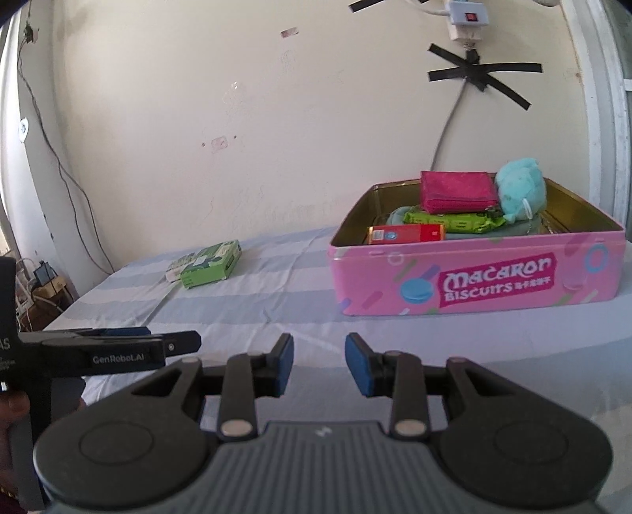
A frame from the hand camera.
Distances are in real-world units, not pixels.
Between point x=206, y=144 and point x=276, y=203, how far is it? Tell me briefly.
Around 19.9 cm, point to point.

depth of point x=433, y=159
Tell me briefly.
Looks like 47.5 cm.

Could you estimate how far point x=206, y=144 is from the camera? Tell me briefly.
About 54.0 cm from the camera.

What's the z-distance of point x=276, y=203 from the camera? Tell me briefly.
Its depth is about 57.6 cm.

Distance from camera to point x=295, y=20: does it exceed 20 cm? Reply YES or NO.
YES.

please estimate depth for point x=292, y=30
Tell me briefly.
Around 40.0 cm.

